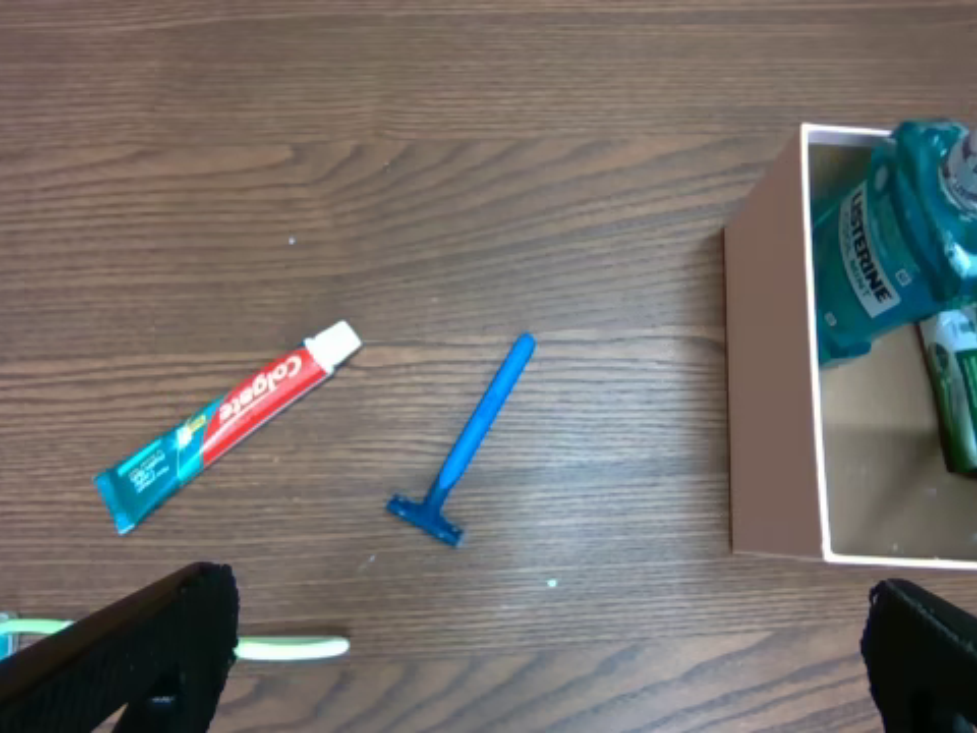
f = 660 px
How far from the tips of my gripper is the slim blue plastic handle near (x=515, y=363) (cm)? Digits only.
25.8
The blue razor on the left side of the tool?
yes
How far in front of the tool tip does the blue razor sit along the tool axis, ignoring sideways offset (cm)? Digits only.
19.5
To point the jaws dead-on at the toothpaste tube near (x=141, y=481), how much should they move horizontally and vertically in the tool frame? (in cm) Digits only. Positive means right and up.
-20.1, -12.1
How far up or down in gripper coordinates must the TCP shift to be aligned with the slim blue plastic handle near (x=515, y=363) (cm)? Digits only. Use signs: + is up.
-8.0
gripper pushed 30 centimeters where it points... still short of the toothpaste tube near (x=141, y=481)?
no
